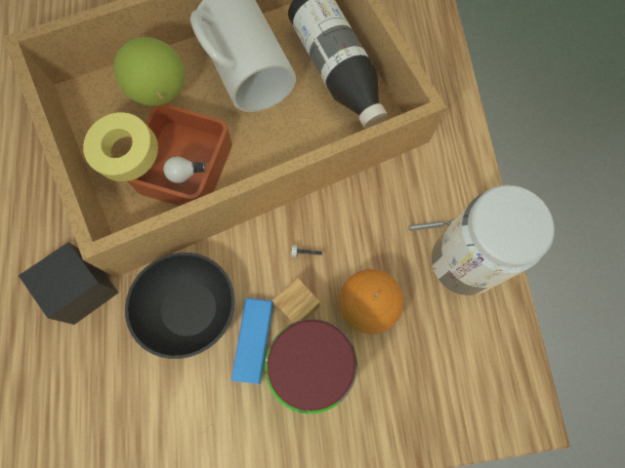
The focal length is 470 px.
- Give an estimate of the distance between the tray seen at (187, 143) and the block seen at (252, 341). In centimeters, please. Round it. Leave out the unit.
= 24
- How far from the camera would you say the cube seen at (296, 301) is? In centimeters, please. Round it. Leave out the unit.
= 47
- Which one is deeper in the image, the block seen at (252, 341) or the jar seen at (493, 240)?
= block
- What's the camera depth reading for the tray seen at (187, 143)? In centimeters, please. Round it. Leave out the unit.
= 55
